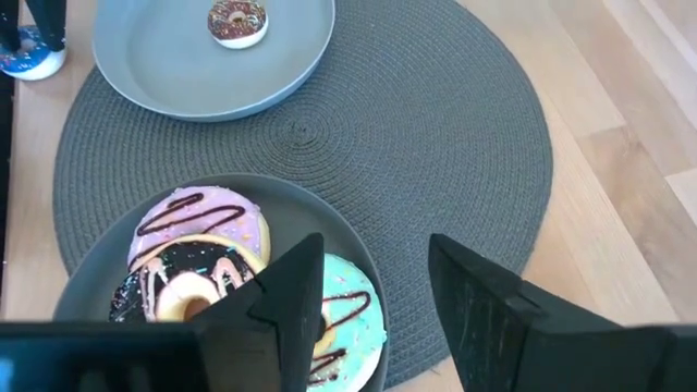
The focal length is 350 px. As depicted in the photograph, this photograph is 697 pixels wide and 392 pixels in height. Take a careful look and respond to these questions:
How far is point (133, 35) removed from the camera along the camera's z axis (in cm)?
29.1

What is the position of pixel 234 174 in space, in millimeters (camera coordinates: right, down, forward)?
(-74, -14, 233)

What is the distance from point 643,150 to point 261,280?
1.024 feet

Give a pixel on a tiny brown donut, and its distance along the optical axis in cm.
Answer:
(236, 20), 28.4 cm

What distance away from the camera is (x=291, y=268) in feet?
0.262

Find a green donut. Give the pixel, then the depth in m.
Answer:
(353,316), 0.182 m

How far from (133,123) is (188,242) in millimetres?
151

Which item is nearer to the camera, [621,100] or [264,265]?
[264,265]

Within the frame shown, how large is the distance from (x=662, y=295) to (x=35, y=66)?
1.588 feet

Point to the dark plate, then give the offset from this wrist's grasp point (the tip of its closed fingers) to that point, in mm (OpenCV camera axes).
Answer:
[87, 271], offset (-168, 27, 104)

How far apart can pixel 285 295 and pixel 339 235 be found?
158 mm

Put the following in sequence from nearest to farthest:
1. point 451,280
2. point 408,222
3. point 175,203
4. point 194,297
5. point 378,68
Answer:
point 451,280, point 194,297, point 175,203, point 408,222, point 378,68

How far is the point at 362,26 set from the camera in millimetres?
304

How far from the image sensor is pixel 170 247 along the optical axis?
17.4 cm

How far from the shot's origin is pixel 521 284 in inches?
2.89

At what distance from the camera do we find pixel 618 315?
22.2cm

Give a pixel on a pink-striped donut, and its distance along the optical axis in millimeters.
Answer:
(200, 222), 207 millimeters

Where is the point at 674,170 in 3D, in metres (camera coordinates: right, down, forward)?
(0.241, -0.019, 0.259)

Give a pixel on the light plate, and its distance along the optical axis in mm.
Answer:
[164,65], 285 mm

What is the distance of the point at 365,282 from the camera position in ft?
0.633

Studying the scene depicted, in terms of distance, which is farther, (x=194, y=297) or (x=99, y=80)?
(x=99, y=80)

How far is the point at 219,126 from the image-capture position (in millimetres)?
270

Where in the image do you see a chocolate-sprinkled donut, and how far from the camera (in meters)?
(180, 289), 0.168 meters
